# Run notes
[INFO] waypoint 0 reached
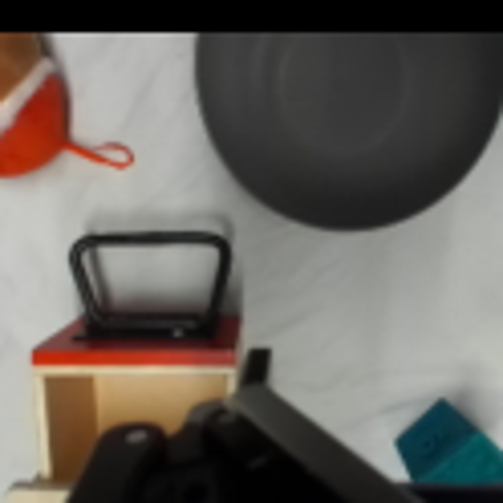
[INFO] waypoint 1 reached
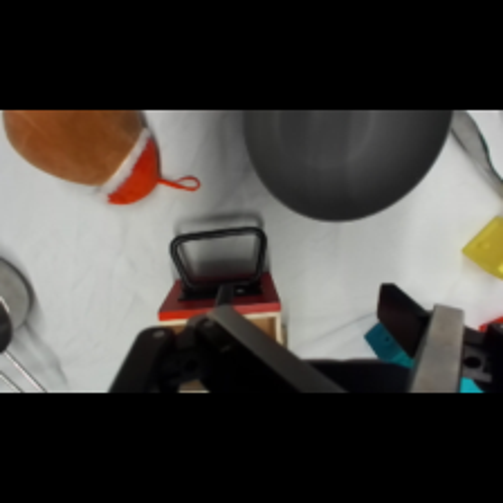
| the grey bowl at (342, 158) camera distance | 29 cm |
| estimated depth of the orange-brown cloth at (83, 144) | 21 cm |
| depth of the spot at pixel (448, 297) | 37 cm |
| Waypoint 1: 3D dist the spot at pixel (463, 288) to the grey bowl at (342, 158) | 25 cm |
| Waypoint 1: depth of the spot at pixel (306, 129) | 28 cm |
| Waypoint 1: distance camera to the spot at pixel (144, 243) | 32 cm |
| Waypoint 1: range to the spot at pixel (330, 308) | 37 cm |
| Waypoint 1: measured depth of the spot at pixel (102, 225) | 31 cm |
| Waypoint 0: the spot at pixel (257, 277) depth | 37 cm |
